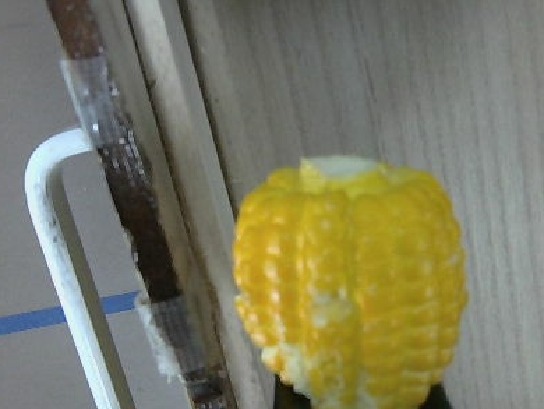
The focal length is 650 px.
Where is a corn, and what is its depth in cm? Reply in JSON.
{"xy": [349, 260], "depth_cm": 12.0}
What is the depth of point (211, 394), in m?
0.186
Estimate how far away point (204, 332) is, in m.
0.168
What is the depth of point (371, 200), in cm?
12.5
